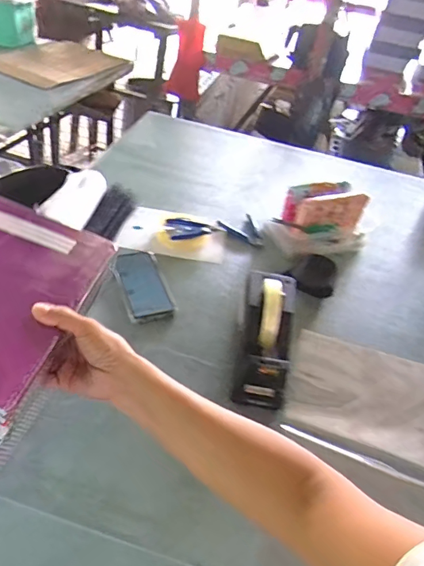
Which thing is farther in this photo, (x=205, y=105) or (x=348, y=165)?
(x=205, y=105)

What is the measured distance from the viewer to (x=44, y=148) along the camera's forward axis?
269.6cm

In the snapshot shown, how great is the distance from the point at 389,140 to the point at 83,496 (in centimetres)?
256.8

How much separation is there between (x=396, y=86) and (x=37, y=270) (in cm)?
215.9

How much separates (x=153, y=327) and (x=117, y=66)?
1.768 meters

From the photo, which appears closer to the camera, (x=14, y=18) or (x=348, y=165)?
(x=348, y=165)

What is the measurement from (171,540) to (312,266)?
1.742 feet

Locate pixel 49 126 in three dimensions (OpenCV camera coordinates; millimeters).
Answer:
(-964, -931, 2644)

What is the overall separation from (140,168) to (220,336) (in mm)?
656

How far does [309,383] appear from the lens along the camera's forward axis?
0.696 metres

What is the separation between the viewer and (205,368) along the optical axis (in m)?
0.690

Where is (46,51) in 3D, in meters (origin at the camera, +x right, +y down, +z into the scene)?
(-0.822, -1.152, 2.215)

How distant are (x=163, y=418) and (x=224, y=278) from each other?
1.552ft

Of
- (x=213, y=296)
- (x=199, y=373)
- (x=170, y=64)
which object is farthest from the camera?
(x=170, y=64)

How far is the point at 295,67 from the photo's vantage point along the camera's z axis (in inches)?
80.61

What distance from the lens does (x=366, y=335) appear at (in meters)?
0.803

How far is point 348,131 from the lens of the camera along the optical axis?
8.236 feet

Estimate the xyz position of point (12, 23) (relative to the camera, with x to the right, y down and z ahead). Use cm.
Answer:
(-90.7, -118.0, 202.2)

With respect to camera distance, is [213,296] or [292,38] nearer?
[213,296]

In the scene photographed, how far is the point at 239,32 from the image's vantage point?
244.1 cm

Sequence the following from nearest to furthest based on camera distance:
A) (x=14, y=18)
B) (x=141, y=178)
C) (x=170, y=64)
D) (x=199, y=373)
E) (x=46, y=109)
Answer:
1. (x=199, y=373)
2. (x=141, y=178)
3. (x=46, y=109)
4. (x=14, y=18)
5. (x=170, y=64)

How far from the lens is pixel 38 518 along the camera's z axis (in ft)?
1.610

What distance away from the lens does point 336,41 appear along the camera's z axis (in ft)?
6.030
